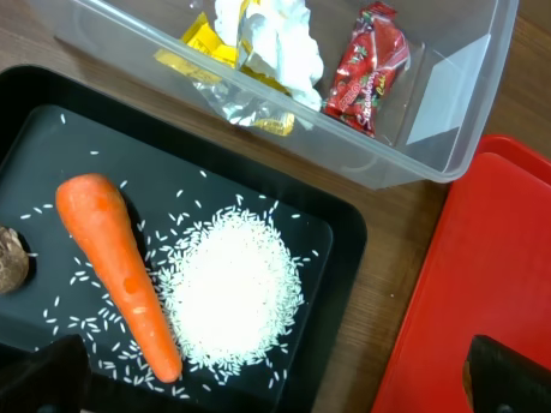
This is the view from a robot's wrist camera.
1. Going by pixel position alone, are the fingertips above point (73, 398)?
Yes
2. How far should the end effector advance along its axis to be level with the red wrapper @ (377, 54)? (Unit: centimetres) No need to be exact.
28 centimetres
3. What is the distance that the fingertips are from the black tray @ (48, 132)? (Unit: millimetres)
263 millimetres
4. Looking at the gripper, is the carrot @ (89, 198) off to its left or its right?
Left
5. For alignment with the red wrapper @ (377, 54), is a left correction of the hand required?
No
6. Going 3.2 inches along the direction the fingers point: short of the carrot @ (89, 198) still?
Yes
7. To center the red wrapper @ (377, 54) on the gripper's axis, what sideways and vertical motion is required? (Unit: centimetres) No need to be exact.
Right 8 centimetres and up 5 centimetres
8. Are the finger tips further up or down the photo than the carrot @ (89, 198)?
Down
